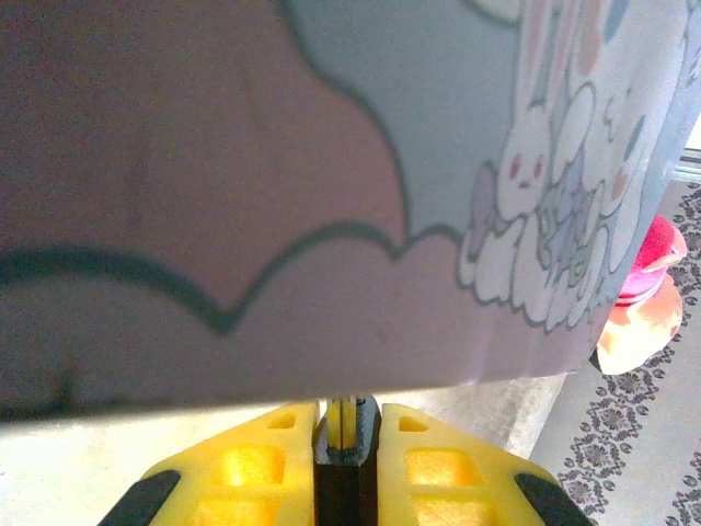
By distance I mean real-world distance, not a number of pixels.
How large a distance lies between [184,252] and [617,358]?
485mm

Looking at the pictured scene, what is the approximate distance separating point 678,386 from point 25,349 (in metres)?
0.79

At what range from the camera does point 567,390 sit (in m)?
0.68

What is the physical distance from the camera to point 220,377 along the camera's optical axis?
0.05 m

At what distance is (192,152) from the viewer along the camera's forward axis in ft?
0.13

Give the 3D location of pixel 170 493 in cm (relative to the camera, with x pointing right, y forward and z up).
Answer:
(-2.3, 5.8, -3.1)

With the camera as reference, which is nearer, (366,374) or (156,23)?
(156,23)

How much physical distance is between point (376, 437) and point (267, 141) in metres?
0.06

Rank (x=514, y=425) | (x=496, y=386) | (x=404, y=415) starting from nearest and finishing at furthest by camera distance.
(x=404, y=415) → (x=496, y=386) → (x=514, y=425)

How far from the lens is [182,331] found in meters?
0.04

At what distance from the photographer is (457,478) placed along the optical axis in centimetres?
7.1

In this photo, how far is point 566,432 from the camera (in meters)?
0.67

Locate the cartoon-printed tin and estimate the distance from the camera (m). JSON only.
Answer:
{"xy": [329, 166], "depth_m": 0.048}

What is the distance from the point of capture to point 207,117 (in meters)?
0.04

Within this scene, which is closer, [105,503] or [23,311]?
[23,311]

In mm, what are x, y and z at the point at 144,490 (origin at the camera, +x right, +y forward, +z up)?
(-27, 58, -30)

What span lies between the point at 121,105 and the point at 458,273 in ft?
0.16

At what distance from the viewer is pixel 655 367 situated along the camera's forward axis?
632 mm
